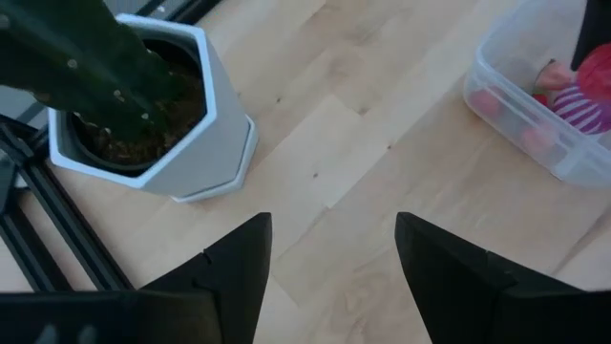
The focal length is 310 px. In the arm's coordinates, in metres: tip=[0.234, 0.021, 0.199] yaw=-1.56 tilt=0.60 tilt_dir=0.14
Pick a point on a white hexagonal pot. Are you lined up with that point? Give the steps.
White hexagonal pot: at (202, 137)
Where the gripper would land if lowered straight down: (337, 245)
Gap right in the image ≈ -0.094 m
Gap up in the image ≈ 0.073 m
Image right, in the arm's axes = (cos(yaw), sin(yaw)) = (cos(-1.56), sin(-1.56)) = (0.011, -1.000)
Image up, in the arm's axes = (-sin(yaw), cos(yaw)) = (1.000, 0.011)
Move = gap right × image right + gap up × image up = -0.094 × (0.011, -1.000) + 0.073 × (1.000, 0.011) = (0.072, 0.095) m
New position = tip + move = (0.234, 0.021) + (0.072, 0.095) = (0.306, 0.116) m
Distance to move = √(0.072² + 0.095²) = 0.119 m
Lined up (within 0.02 m)? 0.119 ≥ 0.02, so no
